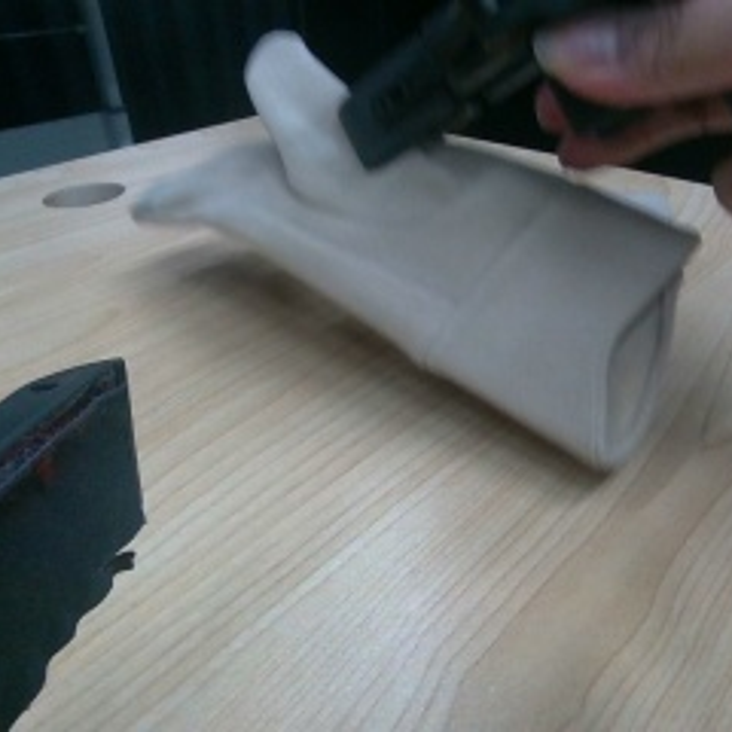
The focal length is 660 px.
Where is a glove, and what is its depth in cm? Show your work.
Position in the image: (507, 272)
Endpoints: (382, 333), (479, 154)
Apparent size = √((479 - 382)² + (333 - 154)²) = 204 px
Actual size ≈ 6.5 cm
Distance = focal length · actual size / apparent size = 660 · 6.5 / 204 = 21.0 cm
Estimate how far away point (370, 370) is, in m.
0.242
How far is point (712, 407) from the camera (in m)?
0.216
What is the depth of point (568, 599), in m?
0.157
